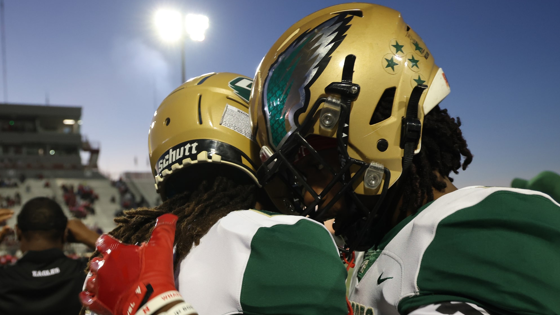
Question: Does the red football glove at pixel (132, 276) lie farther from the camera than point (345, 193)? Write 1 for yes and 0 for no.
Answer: 0

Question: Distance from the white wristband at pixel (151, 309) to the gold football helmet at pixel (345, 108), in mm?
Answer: 424 millimeters.

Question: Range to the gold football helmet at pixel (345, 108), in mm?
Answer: 880 millimeters.

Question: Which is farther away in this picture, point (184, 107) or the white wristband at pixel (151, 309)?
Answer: Point (184, 107).

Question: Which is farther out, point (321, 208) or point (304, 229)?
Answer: Point (321, 208).

